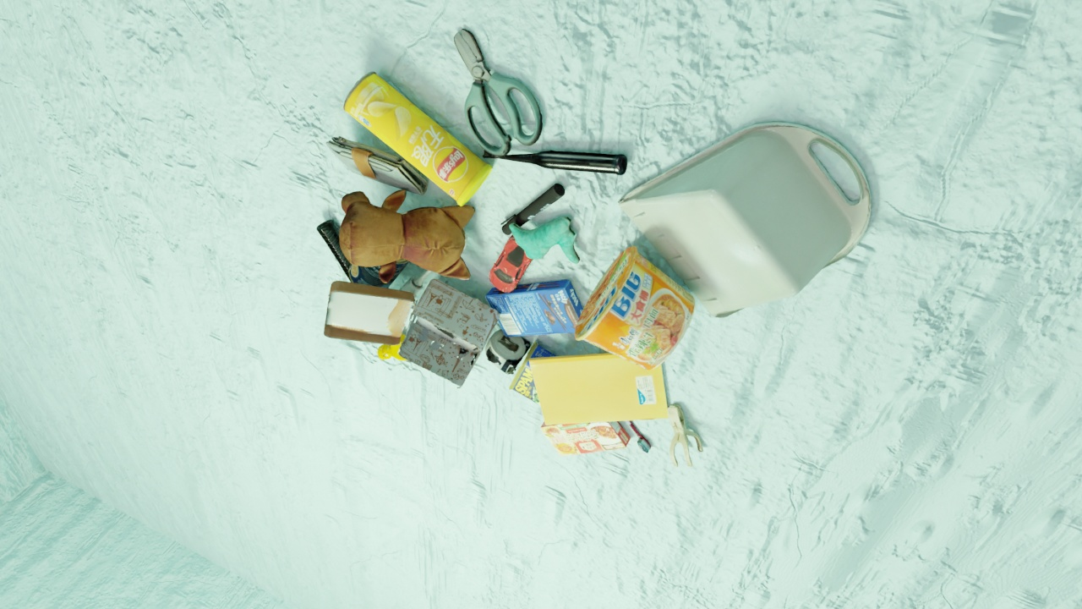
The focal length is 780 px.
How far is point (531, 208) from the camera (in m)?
1.099
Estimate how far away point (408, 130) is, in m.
1.050
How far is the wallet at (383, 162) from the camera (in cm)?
115.2
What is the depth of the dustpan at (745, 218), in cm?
96.3
